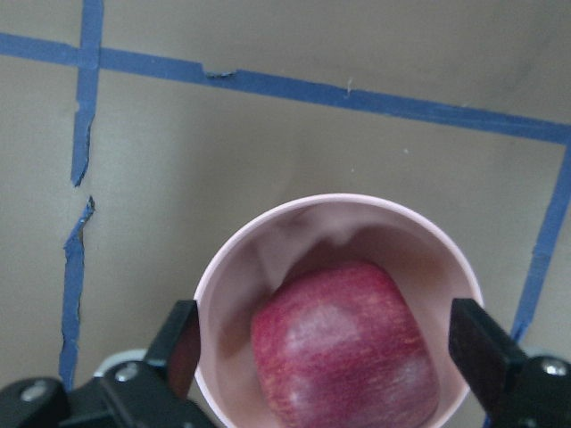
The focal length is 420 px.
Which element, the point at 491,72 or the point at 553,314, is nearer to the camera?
the point at 491,72

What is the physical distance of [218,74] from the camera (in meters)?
0.202

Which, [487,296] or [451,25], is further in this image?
[487,296]

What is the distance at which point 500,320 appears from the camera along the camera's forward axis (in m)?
0.226

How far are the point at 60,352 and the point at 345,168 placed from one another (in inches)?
7.30

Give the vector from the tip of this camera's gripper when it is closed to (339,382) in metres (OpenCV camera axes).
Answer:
(0.006, 0.025, -0.004)

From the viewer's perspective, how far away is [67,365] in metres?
0.231

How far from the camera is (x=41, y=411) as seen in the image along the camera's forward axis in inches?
3.42

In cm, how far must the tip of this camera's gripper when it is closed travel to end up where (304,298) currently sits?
1.0

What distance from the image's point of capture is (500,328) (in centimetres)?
12.2

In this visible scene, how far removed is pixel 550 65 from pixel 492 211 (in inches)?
2.97

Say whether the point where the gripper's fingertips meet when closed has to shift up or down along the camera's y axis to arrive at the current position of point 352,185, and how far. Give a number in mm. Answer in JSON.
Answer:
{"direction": "up", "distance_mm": 53}

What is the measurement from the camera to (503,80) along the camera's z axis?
20.3 cm

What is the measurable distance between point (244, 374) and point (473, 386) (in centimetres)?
9.9

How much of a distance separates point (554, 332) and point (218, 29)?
0.237 m

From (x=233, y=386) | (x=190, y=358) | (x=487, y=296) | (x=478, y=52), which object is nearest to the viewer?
(x=190, y=358)

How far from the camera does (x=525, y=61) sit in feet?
0.660

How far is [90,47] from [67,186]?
0.229 feet

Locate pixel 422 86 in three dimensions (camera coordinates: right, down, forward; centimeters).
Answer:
(6.3, -6.2, 20.3)

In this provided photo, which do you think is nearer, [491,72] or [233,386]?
[233,386]

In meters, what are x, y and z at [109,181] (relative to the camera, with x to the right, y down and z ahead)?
(-0.093, -0.016, 0.212)

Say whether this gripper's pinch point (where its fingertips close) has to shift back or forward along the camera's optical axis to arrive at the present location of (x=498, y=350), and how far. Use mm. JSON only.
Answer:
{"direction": "back", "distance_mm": 49}

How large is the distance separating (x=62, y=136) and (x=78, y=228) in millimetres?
47

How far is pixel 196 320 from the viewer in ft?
0.464

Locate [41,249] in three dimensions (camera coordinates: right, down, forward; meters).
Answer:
(-0.132, 0.019, 0.219)

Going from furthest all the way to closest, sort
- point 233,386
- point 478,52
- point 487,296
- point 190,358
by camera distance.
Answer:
1. point 487,296
2. point 478,52
3. point 233,386
4. point 190,358

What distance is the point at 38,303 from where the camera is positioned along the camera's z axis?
22.4 cm
